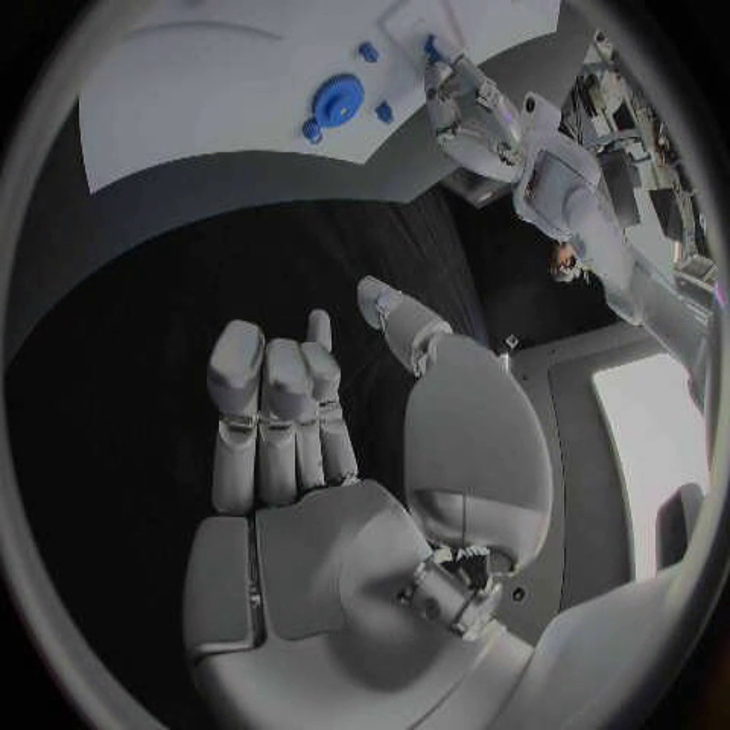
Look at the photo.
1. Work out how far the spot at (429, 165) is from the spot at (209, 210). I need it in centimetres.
About 54.2 cm apart.
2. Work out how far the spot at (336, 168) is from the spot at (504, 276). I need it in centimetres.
About 313.2 cm apart.
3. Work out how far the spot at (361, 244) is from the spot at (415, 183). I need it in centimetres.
About 44.6 cm apart.
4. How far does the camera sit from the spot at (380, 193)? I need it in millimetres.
About 510 mm.
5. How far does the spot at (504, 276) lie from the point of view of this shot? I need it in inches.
Close to 96.0 in.
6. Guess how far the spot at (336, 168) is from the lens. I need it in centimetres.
Around 29.4 cm.
